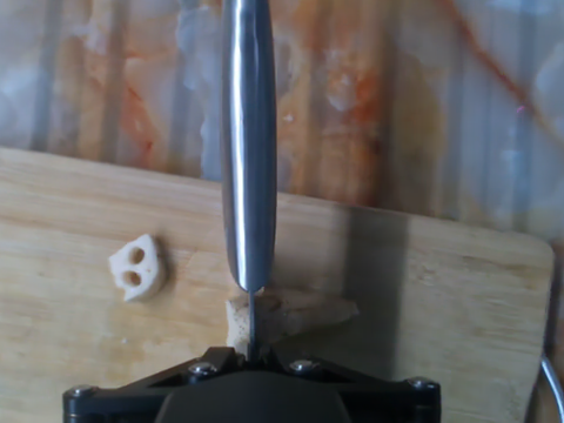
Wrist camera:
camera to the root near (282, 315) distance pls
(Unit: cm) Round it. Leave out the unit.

25

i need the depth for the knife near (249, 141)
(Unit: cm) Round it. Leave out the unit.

16

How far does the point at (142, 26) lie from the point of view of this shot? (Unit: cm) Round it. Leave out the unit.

31

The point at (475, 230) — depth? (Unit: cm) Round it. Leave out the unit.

29

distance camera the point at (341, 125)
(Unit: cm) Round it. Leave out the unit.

31

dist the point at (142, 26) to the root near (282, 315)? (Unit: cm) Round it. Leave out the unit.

19

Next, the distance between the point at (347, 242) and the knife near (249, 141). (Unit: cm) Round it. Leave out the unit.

15

